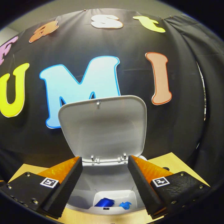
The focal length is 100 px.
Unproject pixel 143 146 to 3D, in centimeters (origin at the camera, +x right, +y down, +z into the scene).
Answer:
(8.7, 10.5, 25.1)

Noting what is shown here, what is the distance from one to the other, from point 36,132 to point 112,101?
1.485 feet

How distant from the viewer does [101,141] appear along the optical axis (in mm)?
241

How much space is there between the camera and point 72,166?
0.347 feet

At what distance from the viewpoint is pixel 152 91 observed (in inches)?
17.65

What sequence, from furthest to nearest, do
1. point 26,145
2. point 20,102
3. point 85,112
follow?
point 26,145 → point 20,102 → point 85,112

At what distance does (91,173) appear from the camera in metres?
0.277

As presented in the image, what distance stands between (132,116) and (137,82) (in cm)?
27.3

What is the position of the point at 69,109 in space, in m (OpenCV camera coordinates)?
(-0.092, -0.008, 0.201)

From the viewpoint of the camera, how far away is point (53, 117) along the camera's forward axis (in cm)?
38.3

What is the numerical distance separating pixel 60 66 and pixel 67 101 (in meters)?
0.188

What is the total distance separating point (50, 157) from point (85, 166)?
357mm

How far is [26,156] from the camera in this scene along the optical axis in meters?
0.419

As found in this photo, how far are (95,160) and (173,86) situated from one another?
563 millimetres

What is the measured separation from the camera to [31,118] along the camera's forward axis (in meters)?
0.375

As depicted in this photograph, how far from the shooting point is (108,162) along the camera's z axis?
0.855 feet

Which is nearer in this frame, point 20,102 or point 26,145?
point 20,102

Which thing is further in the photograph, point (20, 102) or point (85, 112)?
point (20, 102)

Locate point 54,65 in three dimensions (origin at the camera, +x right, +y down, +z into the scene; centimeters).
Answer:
(-26.1, -24.8, 35.5)

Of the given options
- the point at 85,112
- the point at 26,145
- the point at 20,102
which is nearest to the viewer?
the point at 85,112

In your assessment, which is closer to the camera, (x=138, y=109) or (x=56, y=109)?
(x=138, y=109)

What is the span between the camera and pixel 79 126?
0.220m

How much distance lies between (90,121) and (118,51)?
40.1 centimetres
